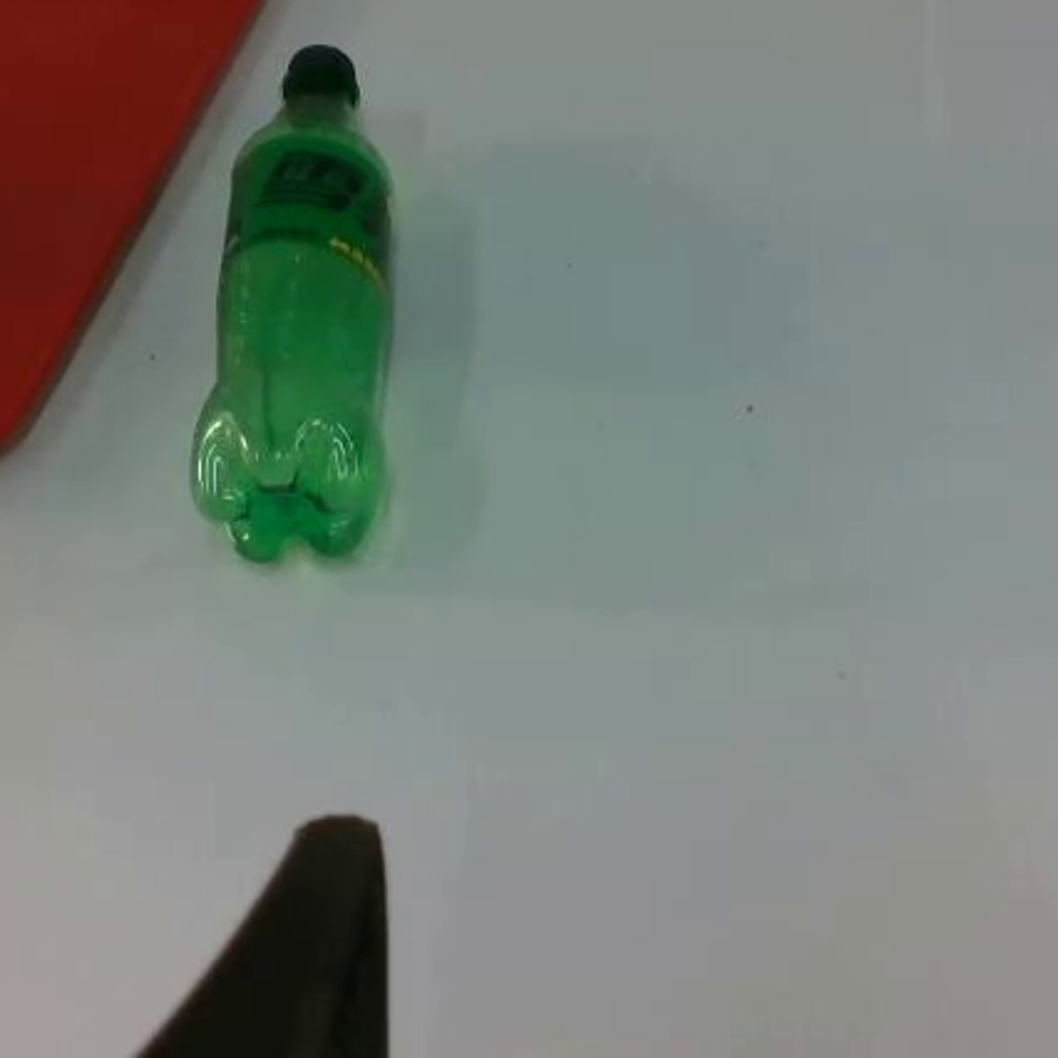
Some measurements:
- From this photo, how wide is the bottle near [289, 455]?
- 6.0 centimetres.
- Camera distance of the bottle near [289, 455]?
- 46.0 centimetres.
